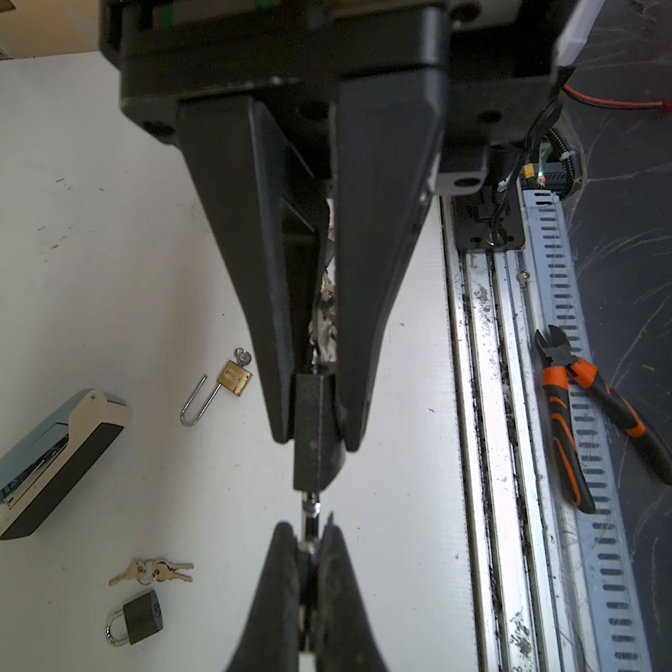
If the camera image is displayed rotated a half-turn, which side, left or right, would the key at (164, 568) be on relative to the stapler?
Answer: Left.
With a barrier placed midway between the stapler and the key at (164, 568), which side of it in the image, left or right, would the arm reach to grab the key at (164, 568)?
Answer: Right.
